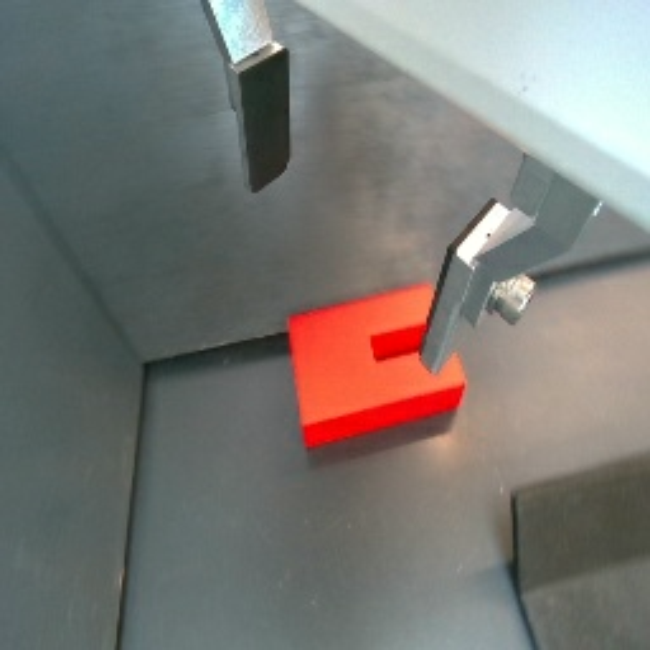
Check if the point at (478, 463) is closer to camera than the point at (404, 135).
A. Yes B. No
A. Yes

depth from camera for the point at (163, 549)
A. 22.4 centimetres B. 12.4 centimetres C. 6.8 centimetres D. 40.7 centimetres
A. 22.4 centimetres

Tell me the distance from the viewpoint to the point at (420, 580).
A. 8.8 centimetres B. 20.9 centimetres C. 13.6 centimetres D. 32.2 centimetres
B. 20.9 centimetres

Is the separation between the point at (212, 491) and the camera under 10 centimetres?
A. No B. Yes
A. No

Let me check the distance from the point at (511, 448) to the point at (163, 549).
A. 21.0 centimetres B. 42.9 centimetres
A. 21.0 centimetres

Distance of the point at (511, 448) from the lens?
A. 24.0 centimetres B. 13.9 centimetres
A. 24.0 centimetres

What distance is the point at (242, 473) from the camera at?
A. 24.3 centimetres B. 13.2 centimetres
A. 24.3 centimetres

